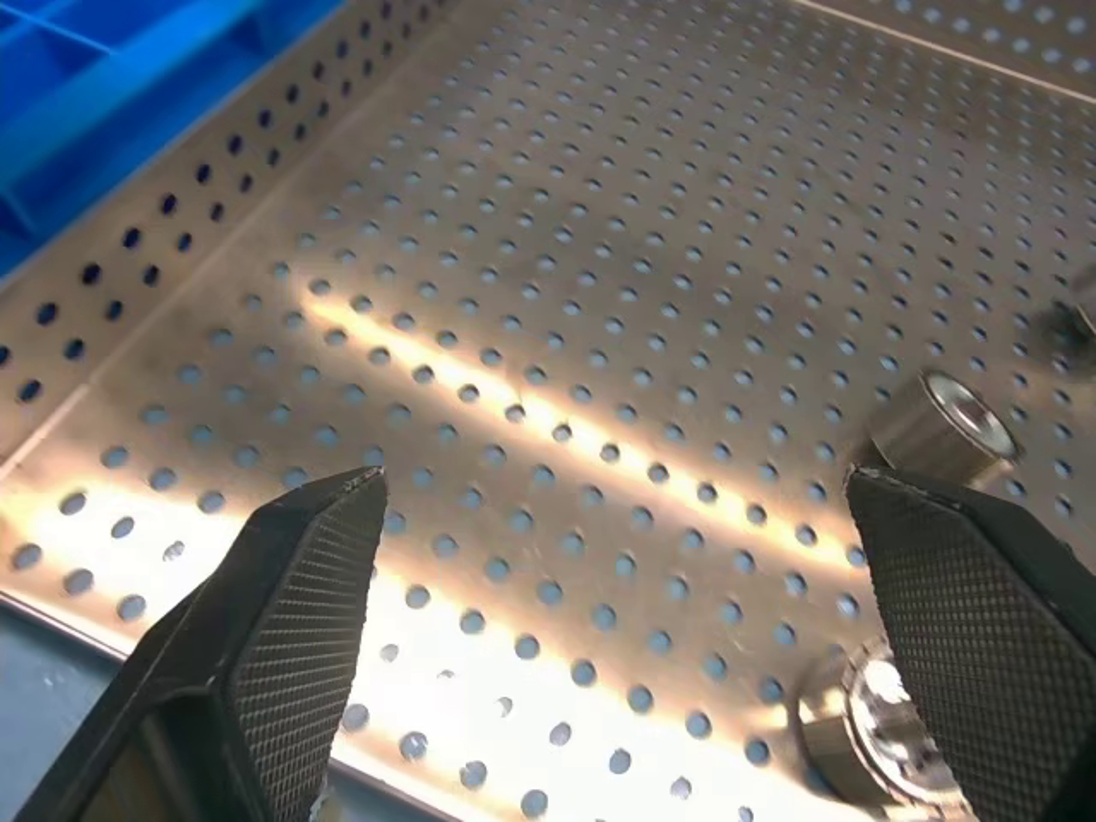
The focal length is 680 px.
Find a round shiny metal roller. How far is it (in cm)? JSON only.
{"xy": [937, 432], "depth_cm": 20.0}
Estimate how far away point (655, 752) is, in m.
0.17
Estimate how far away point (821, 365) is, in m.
0.24
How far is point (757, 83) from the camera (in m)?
0.33
